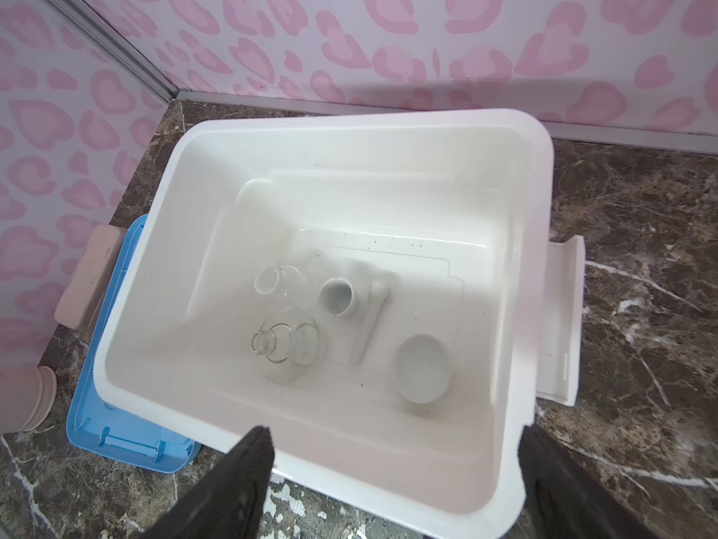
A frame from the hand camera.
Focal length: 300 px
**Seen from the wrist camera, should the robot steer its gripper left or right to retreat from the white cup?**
right

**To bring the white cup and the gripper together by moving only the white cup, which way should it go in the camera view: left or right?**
right

